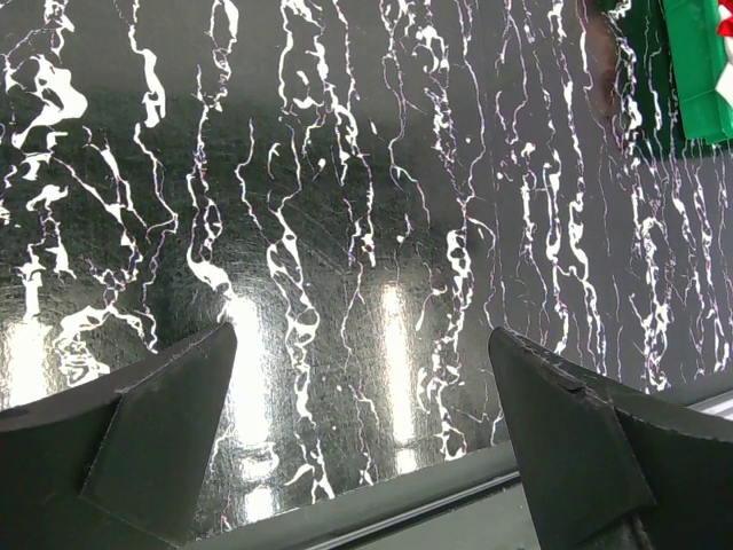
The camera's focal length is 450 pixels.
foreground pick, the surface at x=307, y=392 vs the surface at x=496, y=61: The surface at x=307, y=392
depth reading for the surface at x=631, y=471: 7 cm
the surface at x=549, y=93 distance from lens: 48 cm
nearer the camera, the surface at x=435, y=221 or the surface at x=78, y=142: The surface at x=78, y=142
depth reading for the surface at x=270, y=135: 33 cm
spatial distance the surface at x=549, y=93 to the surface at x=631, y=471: 50 cm
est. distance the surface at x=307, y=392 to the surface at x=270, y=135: 19 cm
